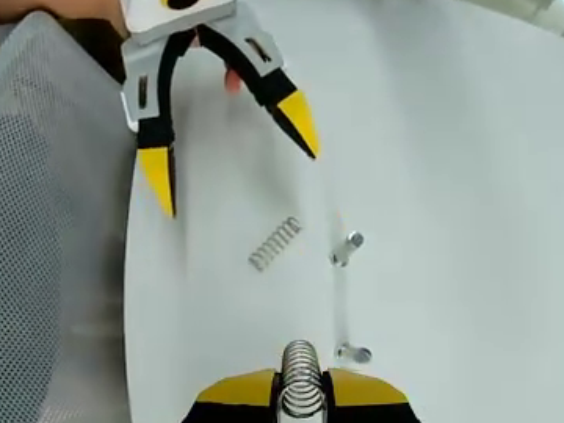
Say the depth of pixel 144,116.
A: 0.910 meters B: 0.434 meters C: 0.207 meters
C
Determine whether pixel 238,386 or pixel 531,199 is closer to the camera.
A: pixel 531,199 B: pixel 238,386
B
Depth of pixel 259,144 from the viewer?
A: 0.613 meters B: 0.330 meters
B
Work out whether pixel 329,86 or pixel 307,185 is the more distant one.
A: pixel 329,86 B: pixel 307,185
A
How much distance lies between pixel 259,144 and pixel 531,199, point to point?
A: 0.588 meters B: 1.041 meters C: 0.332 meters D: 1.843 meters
C
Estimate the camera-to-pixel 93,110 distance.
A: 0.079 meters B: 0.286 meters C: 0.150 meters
B
